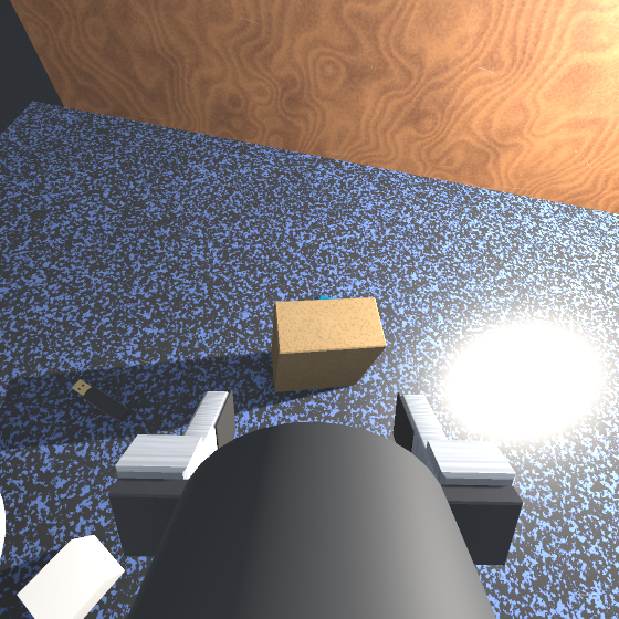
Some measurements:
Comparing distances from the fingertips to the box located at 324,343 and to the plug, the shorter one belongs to the box.
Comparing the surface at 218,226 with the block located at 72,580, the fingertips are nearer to the block located at 72,580.
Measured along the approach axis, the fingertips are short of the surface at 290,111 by 40 centimeters.
